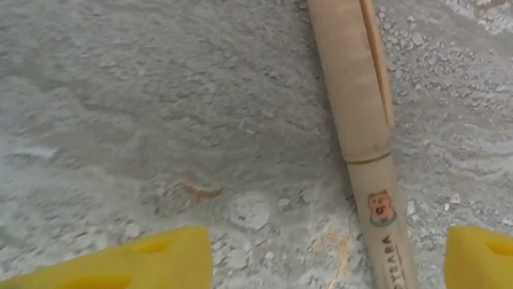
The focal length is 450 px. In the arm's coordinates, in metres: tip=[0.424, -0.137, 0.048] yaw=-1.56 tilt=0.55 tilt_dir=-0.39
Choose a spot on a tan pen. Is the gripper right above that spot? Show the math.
Tan pen: pixel (356, 94)
Spot straight below the gripper: (303, 218)
Error right in the image: about 0.011 m
Error up in the image: about 0.033 m
Image right, in the arm's axes = (cos(yaw), sin(yaw)) = (cos(-1.56), sin(-1.56)) = (0.011, -1.000)
Image up, in the arm's axes = (-sin(yaw), cos(yaw)) = (1.000, 0.011)
Move = error right * image right + error up * image up = 0.011 * (0.011, -1.000) + 0.033 * (1.000, 0.011) = (0.033, -0.011) m
New position = tip + move = (0.424, -0.137) + (0.033, -0.011) = (0.457, -0.148) m
Length of the move = sqrt(0.033^2 + (-0.011)^2) = 0.035 m
Lined up (within 0.02 m)? 0.035 >= 0.02, so no
